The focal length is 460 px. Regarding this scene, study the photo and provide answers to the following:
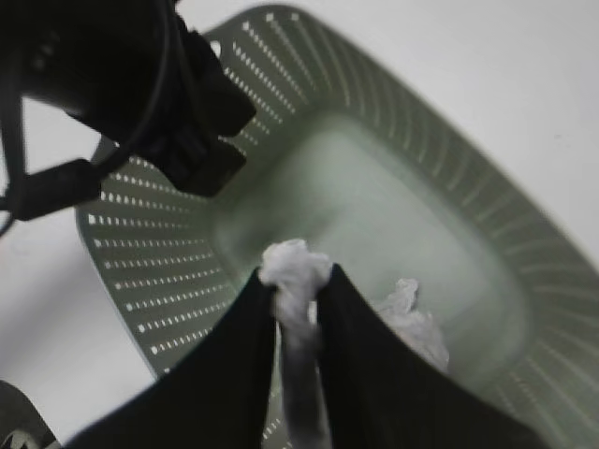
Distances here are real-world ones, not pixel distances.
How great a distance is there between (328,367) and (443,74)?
0.21m

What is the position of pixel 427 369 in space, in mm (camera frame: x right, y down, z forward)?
(20, 26, 75)

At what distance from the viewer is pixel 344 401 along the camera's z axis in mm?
78

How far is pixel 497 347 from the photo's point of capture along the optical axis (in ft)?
0.81

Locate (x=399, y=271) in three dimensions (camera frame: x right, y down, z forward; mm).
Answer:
(57, 37, 267)

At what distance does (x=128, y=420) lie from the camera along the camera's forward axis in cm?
6.0

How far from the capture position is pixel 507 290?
0.811ft

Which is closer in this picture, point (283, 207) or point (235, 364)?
point (235, 364)

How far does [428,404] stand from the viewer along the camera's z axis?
64 millimetres

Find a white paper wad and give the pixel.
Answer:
(295, 267)

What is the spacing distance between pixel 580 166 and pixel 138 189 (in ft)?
0.80

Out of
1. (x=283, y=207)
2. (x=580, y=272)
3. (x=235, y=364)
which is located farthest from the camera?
(x=283, y=207)

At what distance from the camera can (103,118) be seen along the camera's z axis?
17.5cm

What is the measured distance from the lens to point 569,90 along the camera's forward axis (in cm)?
24.1

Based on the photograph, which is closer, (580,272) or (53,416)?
(580,272)

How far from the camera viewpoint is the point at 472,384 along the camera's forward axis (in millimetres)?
247

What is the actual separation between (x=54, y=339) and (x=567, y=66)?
1.205 ft
